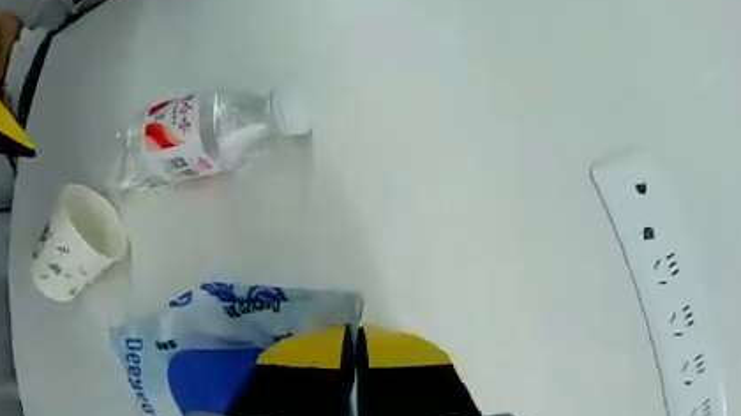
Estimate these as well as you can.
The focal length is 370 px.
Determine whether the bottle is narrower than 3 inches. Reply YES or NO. YES
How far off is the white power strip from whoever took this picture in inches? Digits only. 8.1
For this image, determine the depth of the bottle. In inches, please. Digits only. 9.0
